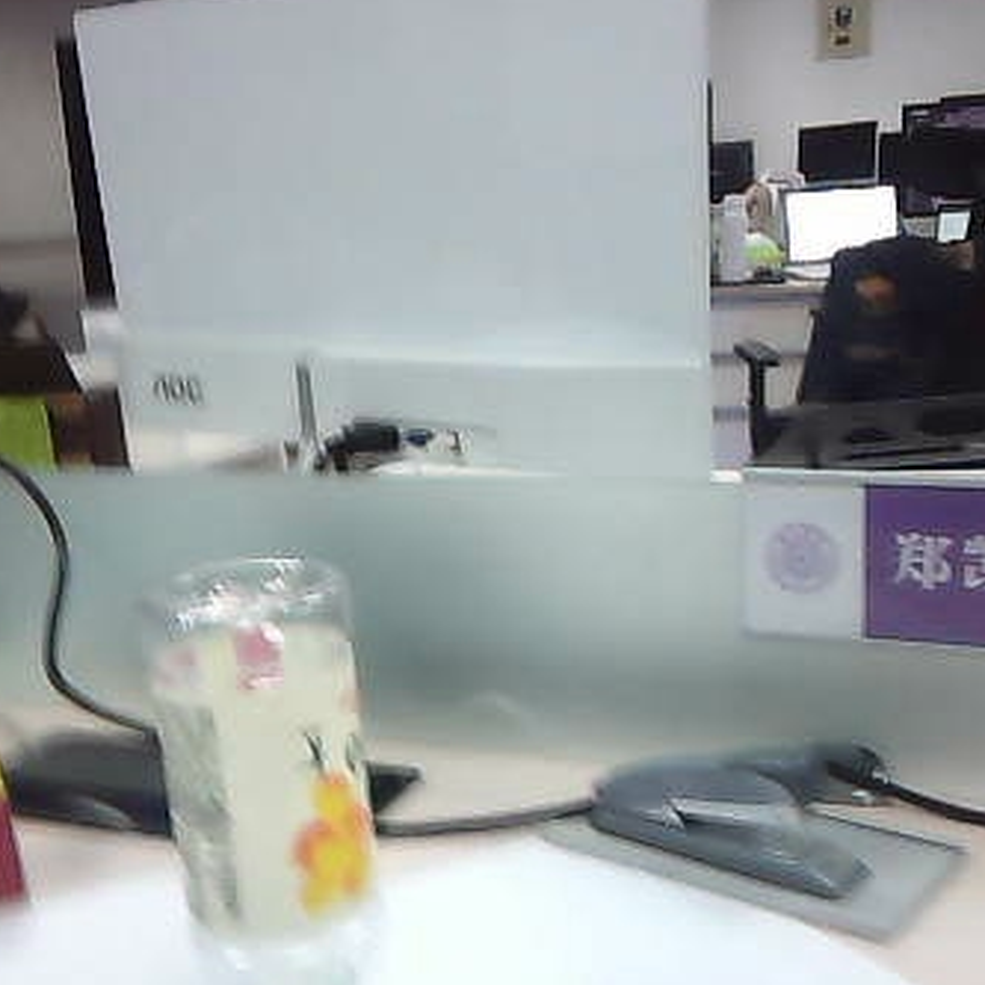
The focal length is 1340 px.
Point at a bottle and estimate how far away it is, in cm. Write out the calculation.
Location: (252, 655)
Opposite edges: (183, 861), (371, 838)
Size in the image = √((371 − 183)² + (861 − 838)²) = 189 px
Actual size ≈ 5.9 cm
Distance from the camera = focal length × actual size / size in the image = 1340 × 5.9 / 189 = 41.8 cm
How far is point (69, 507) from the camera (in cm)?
85.3
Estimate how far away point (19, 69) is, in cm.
509.0
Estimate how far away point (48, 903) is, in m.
0.652
